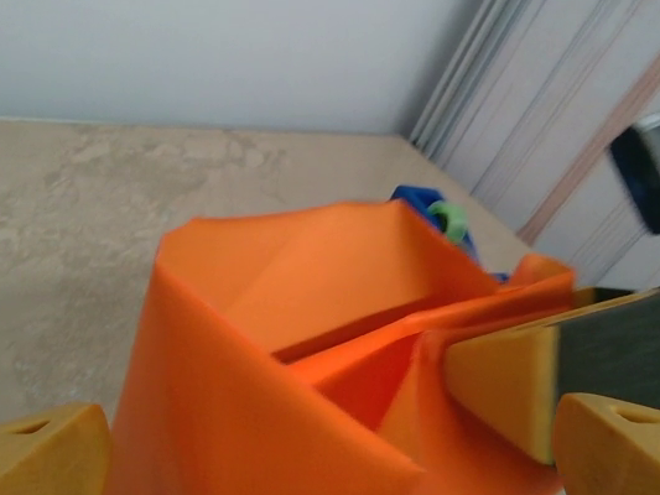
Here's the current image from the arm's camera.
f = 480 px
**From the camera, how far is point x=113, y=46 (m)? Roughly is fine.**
0.52 m, roughly.

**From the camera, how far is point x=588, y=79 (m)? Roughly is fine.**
0.67 m, roughly.

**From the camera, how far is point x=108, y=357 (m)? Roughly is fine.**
0.30 m, roughly.

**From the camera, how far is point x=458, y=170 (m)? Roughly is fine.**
0.84 m, roughly.

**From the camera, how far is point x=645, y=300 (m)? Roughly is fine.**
0.12 m, roughly.

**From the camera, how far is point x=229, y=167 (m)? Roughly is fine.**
0.53 m, roughly.

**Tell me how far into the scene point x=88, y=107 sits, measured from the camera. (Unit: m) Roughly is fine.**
Somewhere near 0.55 m.

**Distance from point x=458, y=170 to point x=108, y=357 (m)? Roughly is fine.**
0.68 m or so.

